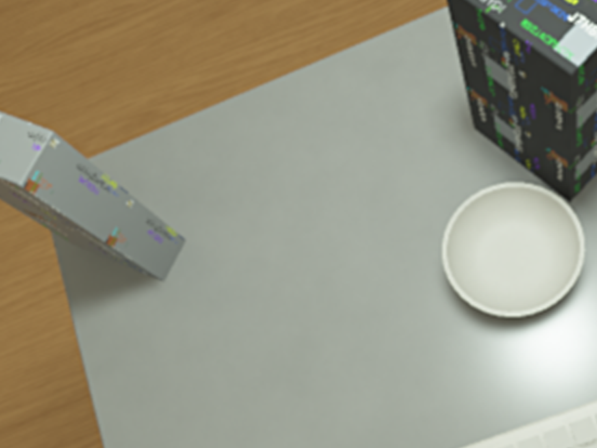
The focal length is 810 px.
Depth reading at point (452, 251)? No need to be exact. 592 mm.
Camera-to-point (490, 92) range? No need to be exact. 558 mm.
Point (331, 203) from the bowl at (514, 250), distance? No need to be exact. 153 mm.
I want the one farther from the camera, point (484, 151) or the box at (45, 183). Point (484, 151).
